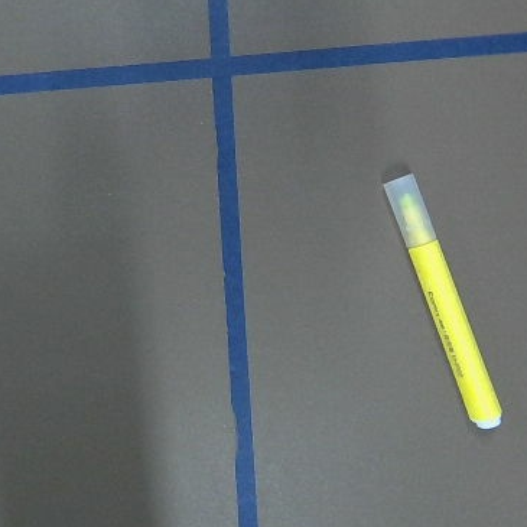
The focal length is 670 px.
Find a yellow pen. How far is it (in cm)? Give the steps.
Pixel: (403, 194)
Edges: (397, 178), (491, 428)
Span in the image = sqrt((491 - 397)**2 + (428 - 178)**2) = 267 px
Physical span ~ 13.4 cm
Depth = focal length * physical span / span in the image = 670 * 13.4 / 267 = 33.6 cm
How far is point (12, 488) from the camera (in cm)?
36.2
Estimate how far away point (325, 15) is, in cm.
34.6
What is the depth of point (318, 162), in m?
0.348
